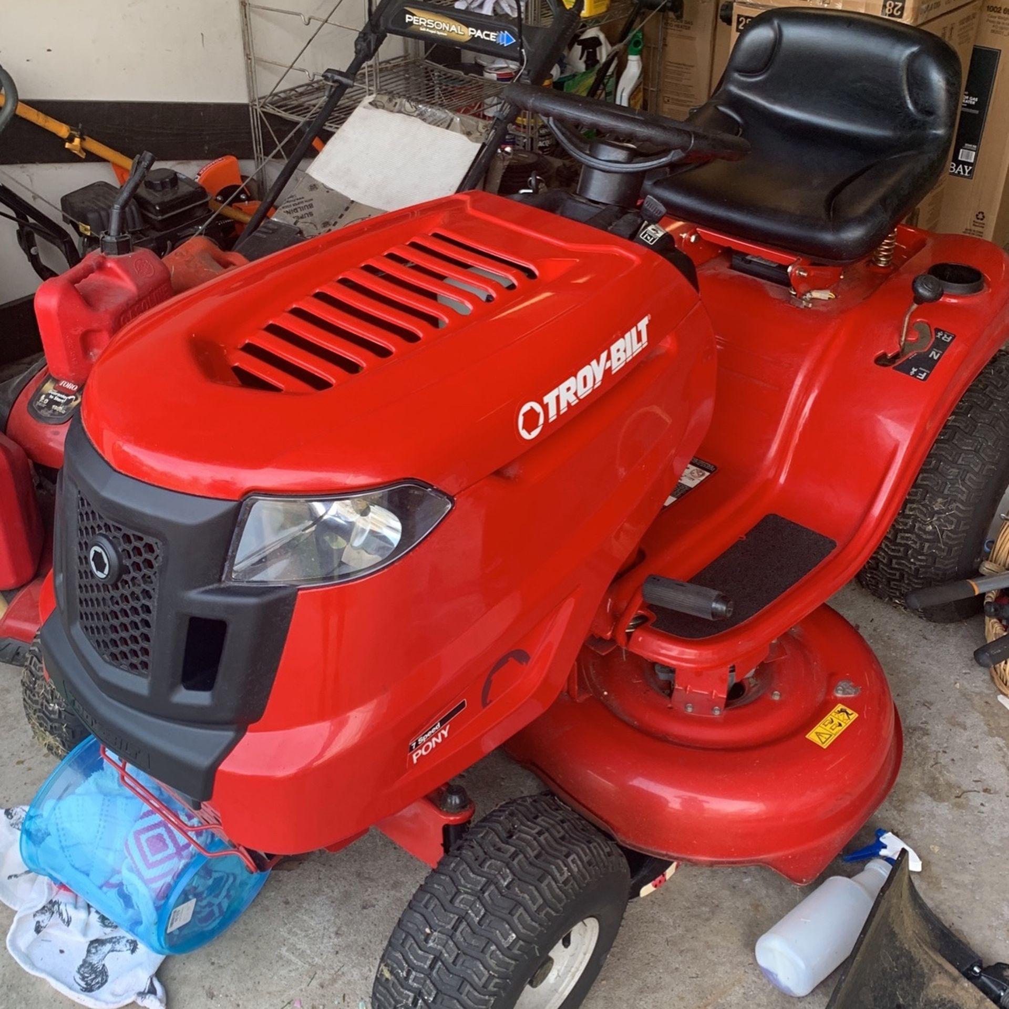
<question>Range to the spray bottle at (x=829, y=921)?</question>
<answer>about 7.3 ft</answer>
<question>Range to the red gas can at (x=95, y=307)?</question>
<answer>about 8.2 ft</answer>
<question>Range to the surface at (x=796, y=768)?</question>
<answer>about 7.3 ft</answer>
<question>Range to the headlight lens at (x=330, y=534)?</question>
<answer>about 5.6 ft</answer>
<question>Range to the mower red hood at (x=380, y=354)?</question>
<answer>about 6.1 ft</answer>
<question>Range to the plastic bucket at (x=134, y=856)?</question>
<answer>about 7.1 ft</answer>
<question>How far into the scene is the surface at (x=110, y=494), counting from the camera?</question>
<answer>about 5.7 ft</answer>
